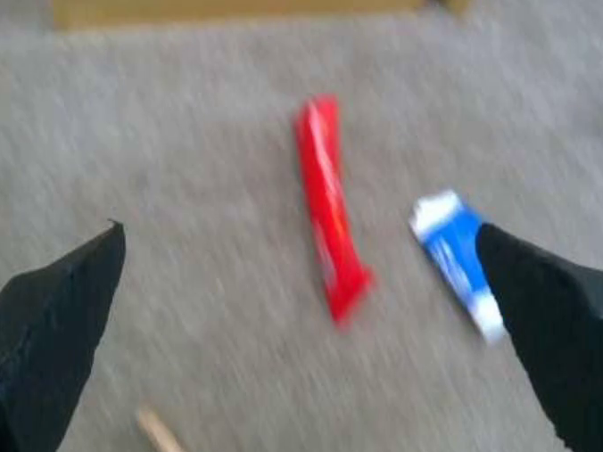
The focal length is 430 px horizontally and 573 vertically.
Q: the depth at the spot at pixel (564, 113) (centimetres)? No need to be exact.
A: It's roughly 69 centimetres from the lens.
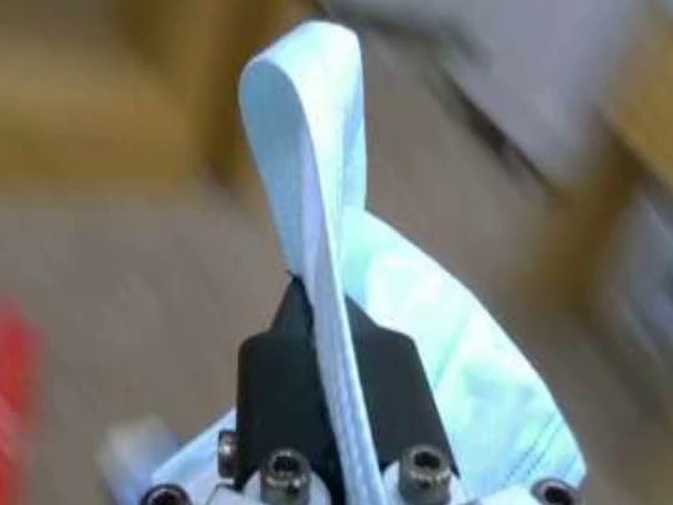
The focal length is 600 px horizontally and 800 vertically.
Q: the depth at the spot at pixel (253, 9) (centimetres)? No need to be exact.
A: It's roughly 77 centimetres from the lens.
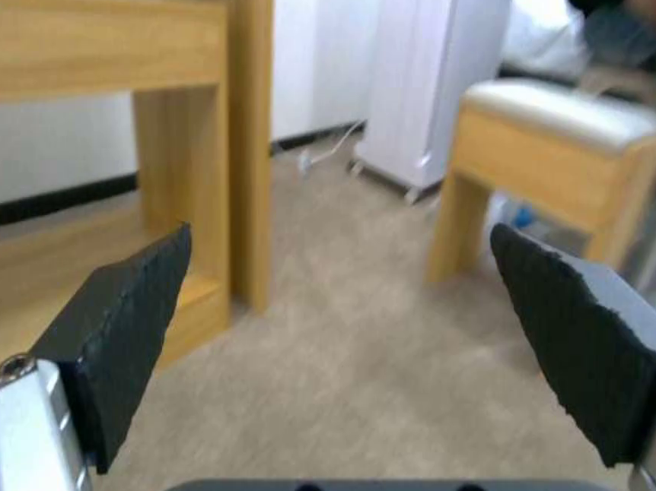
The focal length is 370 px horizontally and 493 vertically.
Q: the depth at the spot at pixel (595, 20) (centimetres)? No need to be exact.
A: It's roughly 131 centimetres from the lens.
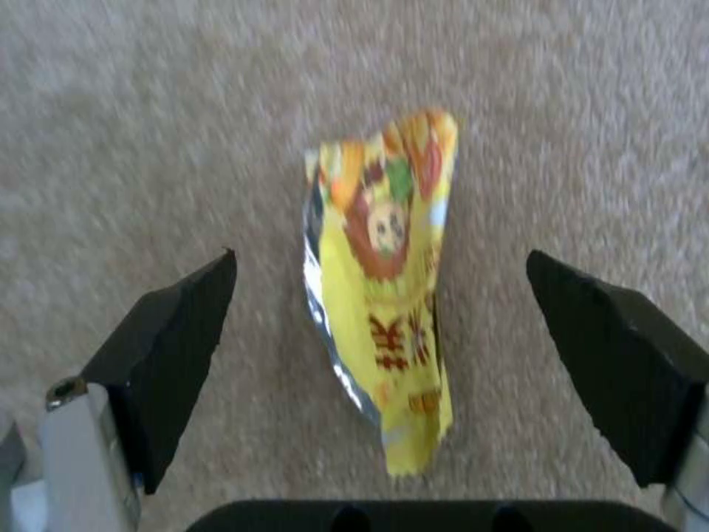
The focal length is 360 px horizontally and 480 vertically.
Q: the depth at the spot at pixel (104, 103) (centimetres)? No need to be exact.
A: It's roughly 17 centimetres from the lens.
